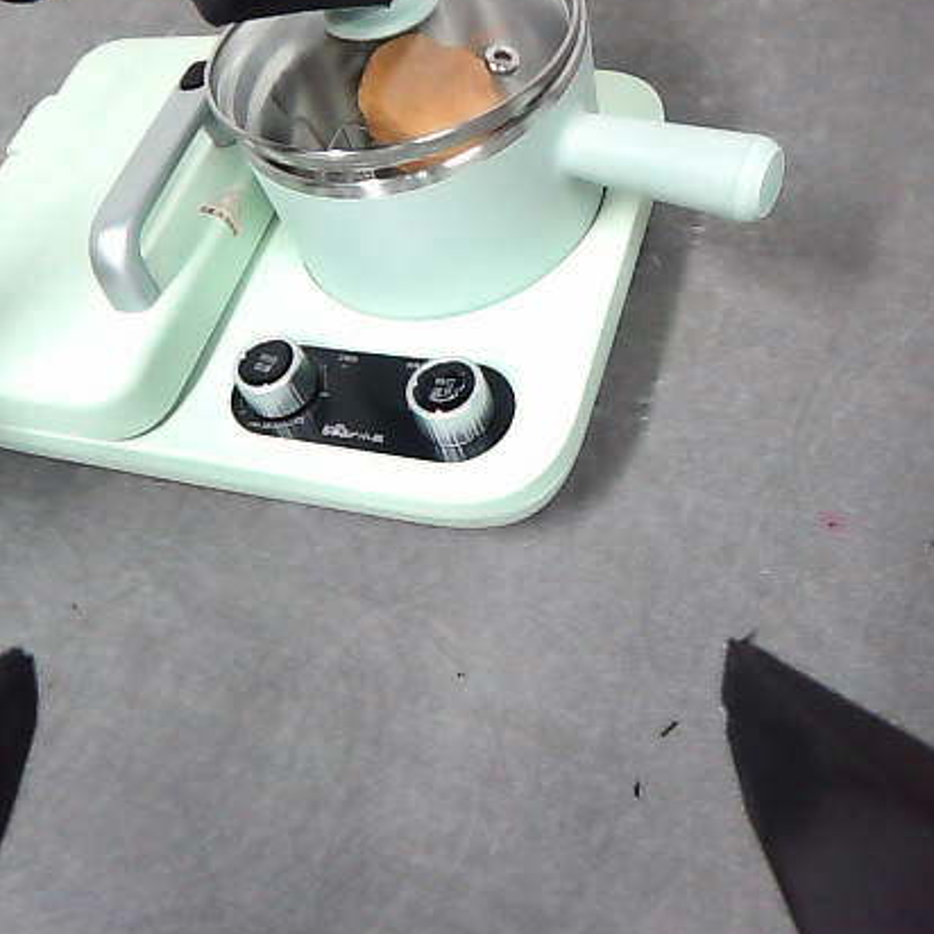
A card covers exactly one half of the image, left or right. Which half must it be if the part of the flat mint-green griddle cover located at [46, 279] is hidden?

Left.

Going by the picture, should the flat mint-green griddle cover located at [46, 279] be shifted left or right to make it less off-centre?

Right.

